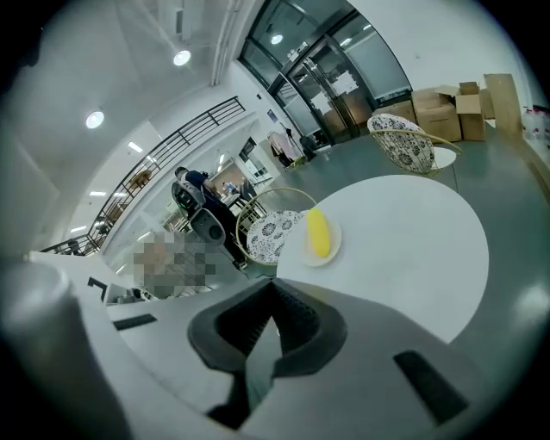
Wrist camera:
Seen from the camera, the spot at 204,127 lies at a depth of 3.64m.
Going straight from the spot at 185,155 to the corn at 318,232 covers 4.81m.
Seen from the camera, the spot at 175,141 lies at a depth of 3.32m.
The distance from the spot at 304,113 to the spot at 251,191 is 3.24m.
